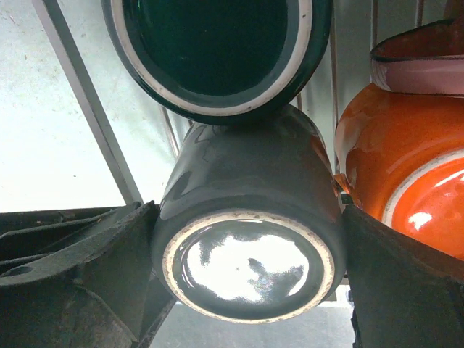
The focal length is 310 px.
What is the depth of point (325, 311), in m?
0.382
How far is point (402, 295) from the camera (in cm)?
8.5
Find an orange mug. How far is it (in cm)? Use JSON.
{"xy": [452, 167], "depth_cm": 12.2}
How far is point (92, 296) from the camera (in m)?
0.081
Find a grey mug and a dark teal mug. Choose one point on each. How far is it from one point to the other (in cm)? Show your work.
Grey mug: pixel (252, 210), depth ≈ 10.4 cm
Dark teal mug: pixel (212, 43), depth ≈ 10.9 cm
Offset in the image plane ≈ 6.0 cm
Depth offset = 10.9 − 10.4 = 0.5 cm
Straight-line distance = √(offset in the image plane² + depth offset²) = √(6.0² + 0.5²) = 6.0 cm
